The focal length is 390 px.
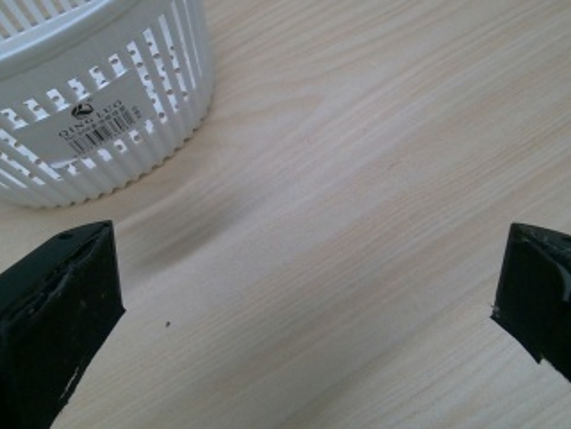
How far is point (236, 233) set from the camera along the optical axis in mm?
198

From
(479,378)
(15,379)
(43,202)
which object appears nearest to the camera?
(15,379)

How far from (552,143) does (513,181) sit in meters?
0.035

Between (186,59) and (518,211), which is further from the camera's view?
(518,211)

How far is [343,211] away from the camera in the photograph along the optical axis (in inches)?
7.95

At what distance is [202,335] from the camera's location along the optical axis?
18.0 cm

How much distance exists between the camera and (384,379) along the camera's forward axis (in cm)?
17.2

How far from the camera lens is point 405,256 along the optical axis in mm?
193

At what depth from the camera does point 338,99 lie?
0.228 metres

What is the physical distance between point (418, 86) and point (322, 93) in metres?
0.057

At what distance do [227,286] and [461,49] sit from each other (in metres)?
0.201

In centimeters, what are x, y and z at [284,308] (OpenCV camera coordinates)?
(-0.1, 4.4, 18.4)

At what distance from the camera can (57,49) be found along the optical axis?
0.117 meters

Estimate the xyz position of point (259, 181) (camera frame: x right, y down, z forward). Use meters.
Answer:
(-0.014, -0.018, 0.209)

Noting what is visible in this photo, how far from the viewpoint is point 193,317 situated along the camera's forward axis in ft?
0.599

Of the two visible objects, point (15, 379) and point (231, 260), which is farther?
point (231, 260)

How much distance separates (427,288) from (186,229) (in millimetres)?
123
